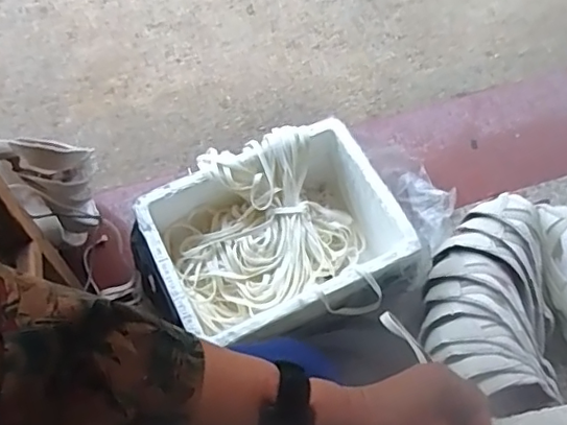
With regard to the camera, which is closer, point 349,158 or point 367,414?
point 367,414

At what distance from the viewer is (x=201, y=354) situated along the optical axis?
0.370m

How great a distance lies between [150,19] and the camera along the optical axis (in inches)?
52.21

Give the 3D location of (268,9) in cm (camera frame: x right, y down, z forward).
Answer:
(-3.3, -45.7, 133.8)

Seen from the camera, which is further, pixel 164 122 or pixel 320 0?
pixel 320 0

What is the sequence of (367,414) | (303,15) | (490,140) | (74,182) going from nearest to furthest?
1. (367,414)
2. (74,182)
3. (490,140)
4. (303,15)

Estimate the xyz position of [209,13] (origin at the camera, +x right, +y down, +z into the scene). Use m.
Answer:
(-0.167, -0.449, 1.336)

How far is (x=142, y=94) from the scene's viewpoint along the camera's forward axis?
117.8 cm

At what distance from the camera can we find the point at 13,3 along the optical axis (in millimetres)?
1364

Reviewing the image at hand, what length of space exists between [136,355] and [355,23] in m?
1.105

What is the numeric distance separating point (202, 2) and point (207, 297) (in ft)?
2.518

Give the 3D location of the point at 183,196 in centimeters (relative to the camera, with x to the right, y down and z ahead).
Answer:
(-14.7, -2.3, 86.8)

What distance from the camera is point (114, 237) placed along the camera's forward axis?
0.976 metres

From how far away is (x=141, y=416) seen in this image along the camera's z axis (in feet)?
1.112

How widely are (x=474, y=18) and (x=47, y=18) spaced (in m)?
0.950

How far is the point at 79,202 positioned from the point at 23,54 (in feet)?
1.891

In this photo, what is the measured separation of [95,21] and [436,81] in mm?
751

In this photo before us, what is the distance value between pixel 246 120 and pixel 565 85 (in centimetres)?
64.2

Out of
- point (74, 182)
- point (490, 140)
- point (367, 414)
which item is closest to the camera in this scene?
point (367, 414)

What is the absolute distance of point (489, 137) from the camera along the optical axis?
3.610 feet

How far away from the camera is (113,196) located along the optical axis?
102.5 centimetres

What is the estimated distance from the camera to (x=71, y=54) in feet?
4.095

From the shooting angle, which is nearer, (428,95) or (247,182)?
(247,182)
